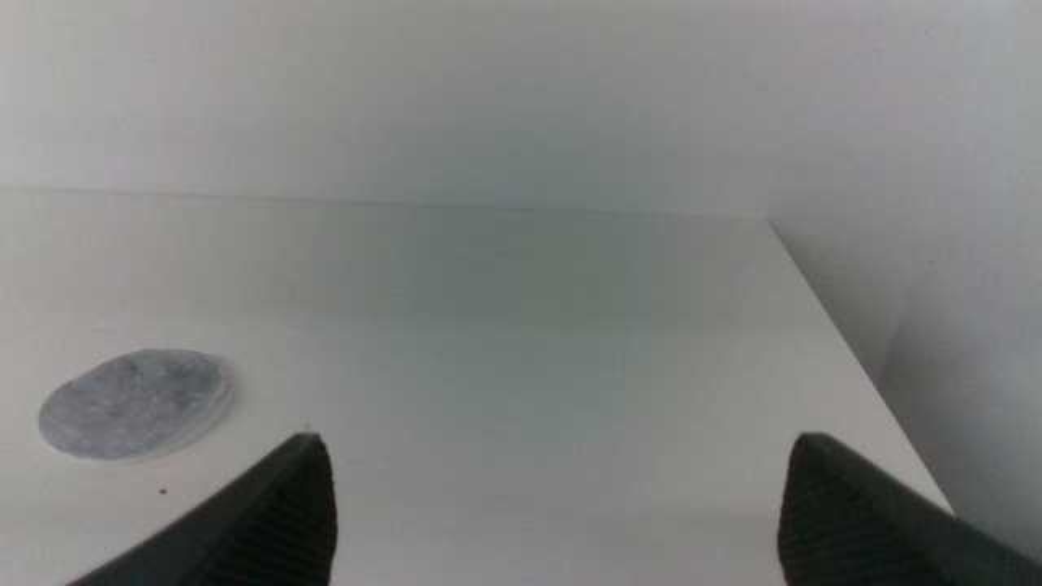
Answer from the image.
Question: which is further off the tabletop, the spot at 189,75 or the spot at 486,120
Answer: spot at 189,75

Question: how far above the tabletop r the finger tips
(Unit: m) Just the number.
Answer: 0.161

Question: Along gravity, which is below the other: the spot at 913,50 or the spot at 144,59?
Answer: spot at 144,59

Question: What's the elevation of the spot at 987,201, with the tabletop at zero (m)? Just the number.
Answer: 0.047

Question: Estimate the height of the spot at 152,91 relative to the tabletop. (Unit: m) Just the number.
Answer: 0.093

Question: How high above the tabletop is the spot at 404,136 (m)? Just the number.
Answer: 0.065

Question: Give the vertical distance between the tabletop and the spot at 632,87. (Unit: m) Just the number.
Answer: 0.112

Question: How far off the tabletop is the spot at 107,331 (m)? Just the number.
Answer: 0.000

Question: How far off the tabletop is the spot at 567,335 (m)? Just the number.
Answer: 0.000

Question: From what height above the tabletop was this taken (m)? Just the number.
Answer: 0.246

